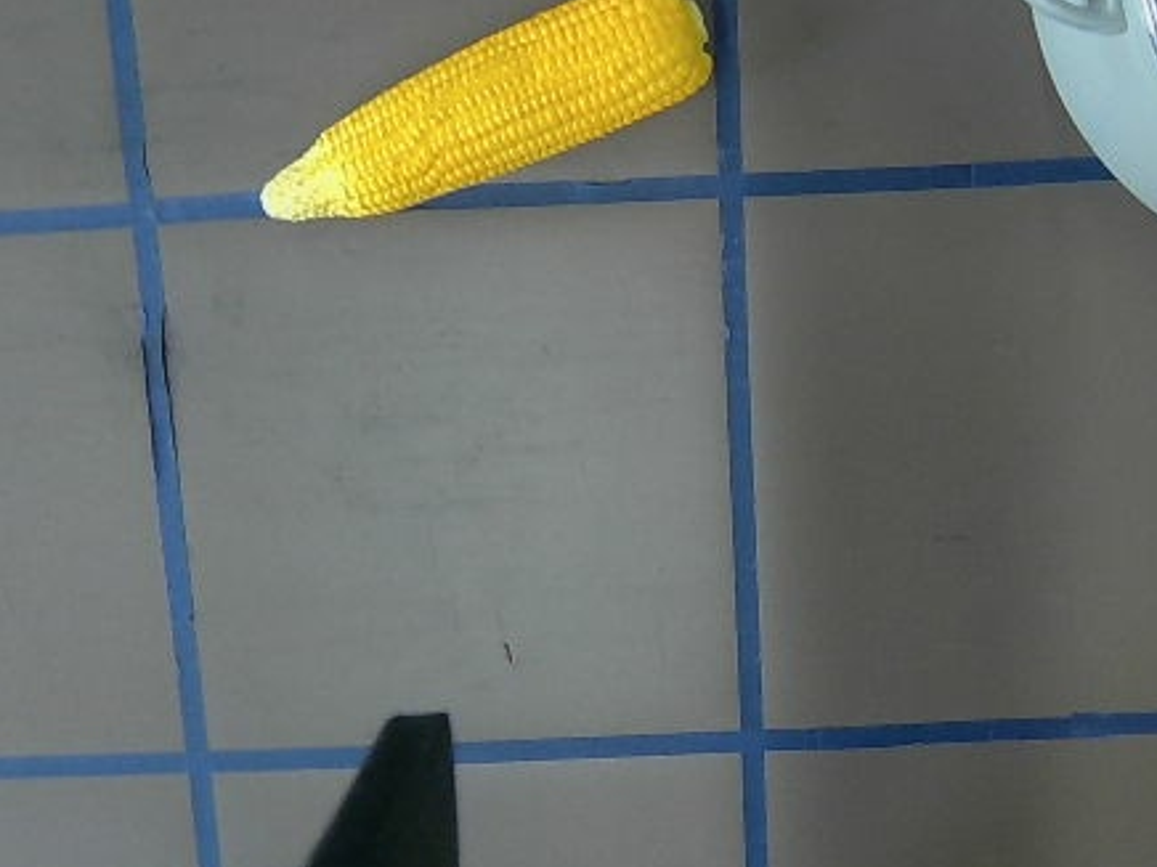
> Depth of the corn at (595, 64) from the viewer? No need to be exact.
Depth: 45 cm.
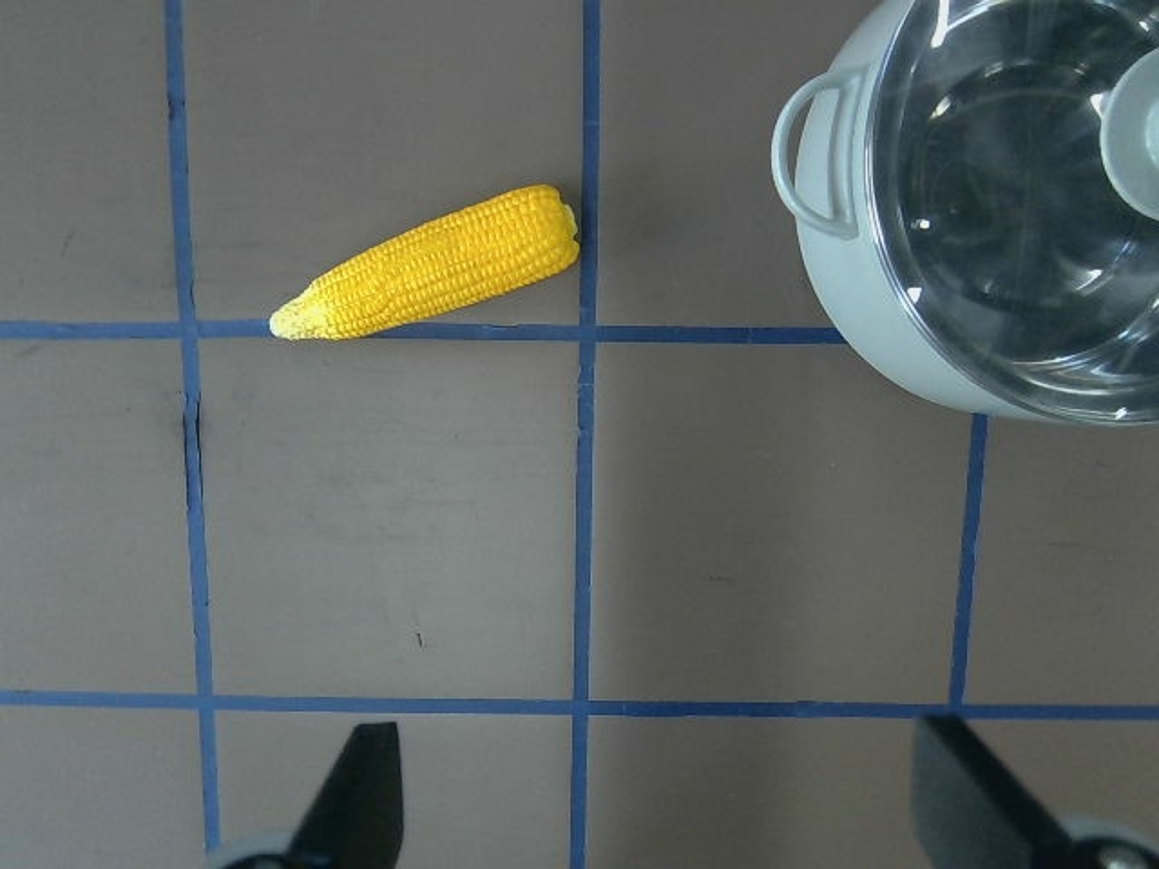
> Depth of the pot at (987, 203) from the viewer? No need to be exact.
Depth: 43 cm.
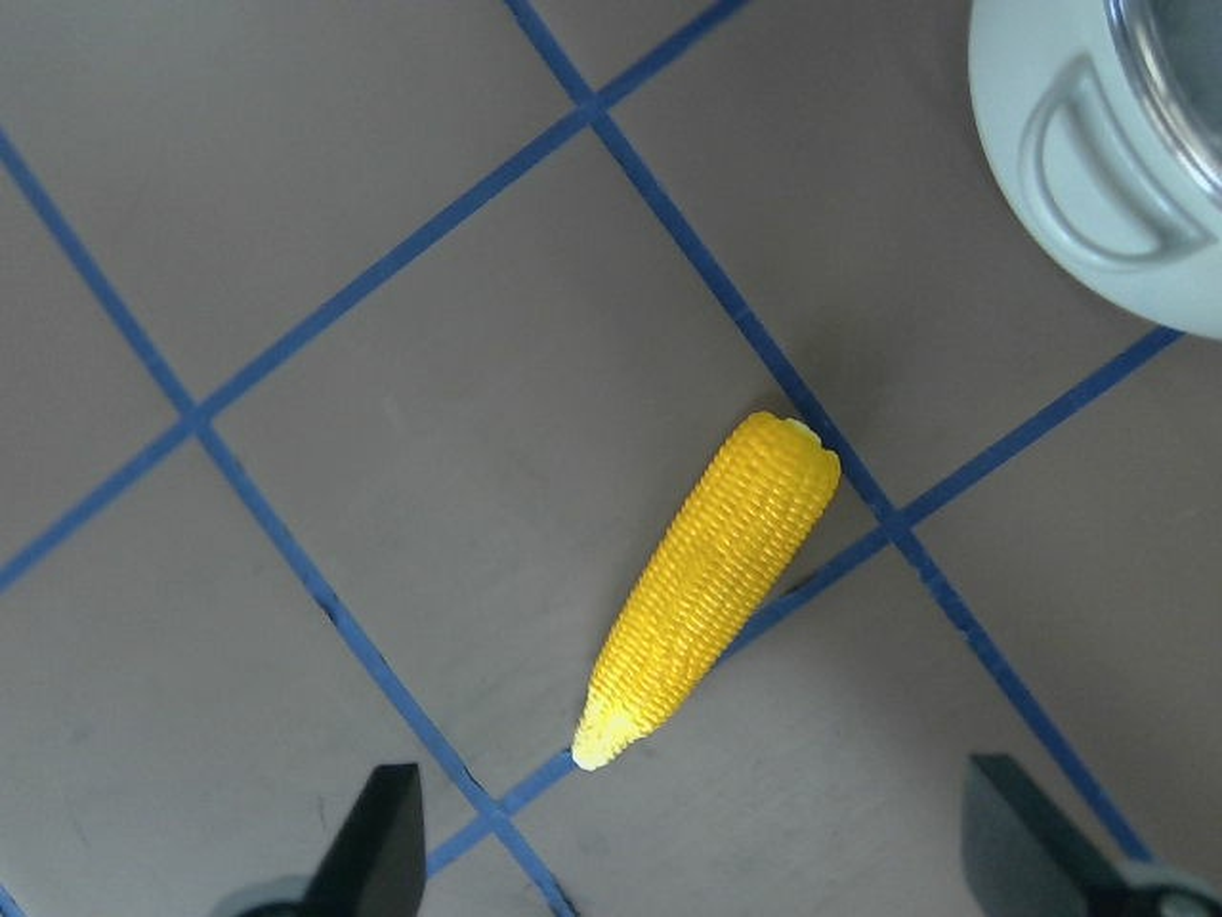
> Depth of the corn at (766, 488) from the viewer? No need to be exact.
Depth: 37 cm.
